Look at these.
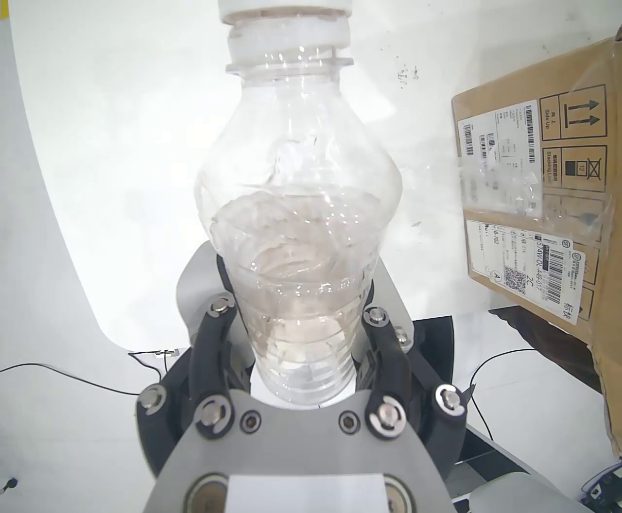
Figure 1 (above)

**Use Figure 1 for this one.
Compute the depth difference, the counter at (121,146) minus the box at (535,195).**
1.5 in more distance.

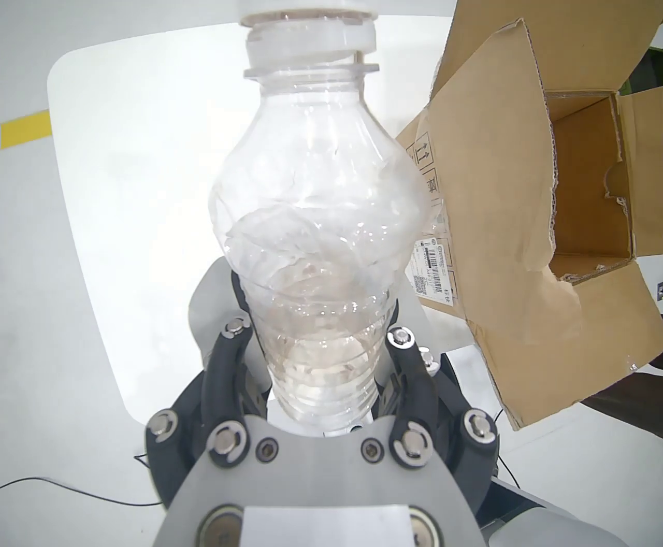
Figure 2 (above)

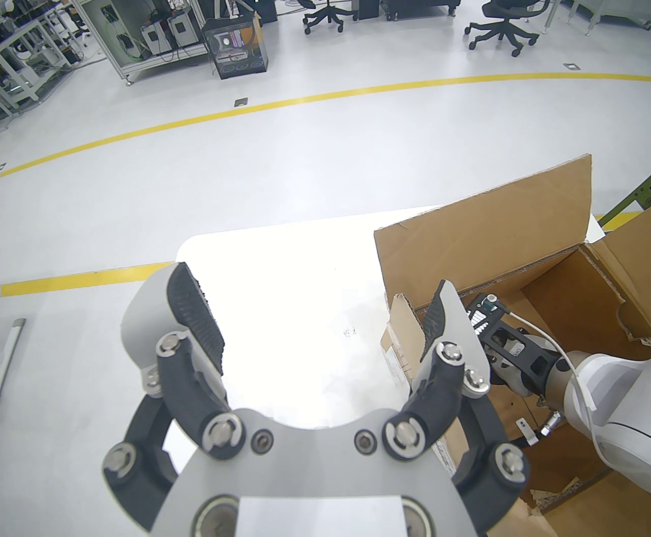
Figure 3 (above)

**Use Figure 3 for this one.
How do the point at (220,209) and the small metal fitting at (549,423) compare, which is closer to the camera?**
Going with the small metal fitting at (549,423).

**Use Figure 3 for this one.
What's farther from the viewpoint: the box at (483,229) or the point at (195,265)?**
The point at (195,265) is the farther one.

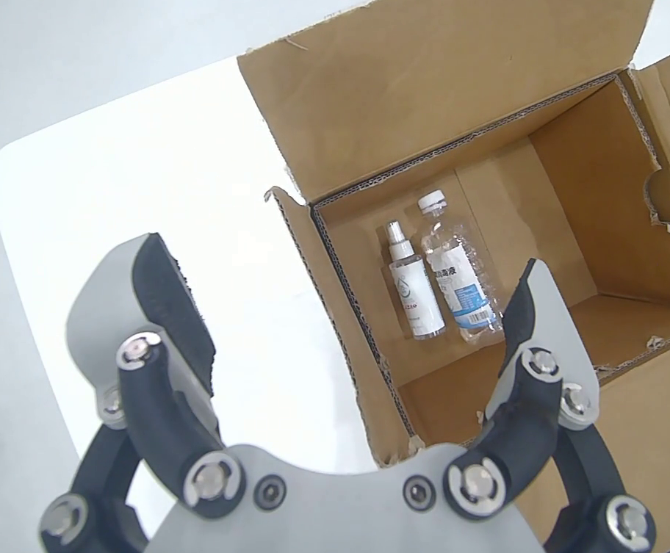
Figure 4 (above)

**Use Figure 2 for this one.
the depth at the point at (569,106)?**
It's roughly 11.7 in from the lens.

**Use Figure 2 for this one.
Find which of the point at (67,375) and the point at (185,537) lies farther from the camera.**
I'd go with the point at (67,375).

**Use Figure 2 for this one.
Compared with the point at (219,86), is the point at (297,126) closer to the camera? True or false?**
true

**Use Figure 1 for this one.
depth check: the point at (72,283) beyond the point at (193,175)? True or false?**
true

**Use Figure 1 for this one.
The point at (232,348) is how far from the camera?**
Approximately 3.4 in.

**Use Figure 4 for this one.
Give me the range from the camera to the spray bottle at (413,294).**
About 16.0 in.

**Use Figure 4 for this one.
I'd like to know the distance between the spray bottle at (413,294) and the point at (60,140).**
It comes to 18.9 in.

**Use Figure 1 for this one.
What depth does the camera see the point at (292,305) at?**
Looks like 3.3 in.

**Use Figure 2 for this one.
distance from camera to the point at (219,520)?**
Roughly 1.8 in.

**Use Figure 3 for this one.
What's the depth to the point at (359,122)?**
68.0 in.

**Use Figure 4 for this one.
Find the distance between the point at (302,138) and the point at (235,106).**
Around 10.0 in, point to point.

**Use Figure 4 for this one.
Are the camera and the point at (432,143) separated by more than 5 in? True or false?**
true

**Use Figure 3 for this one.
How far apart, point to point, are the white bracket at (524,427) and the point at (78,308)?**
Around 73.1 in, point to point.

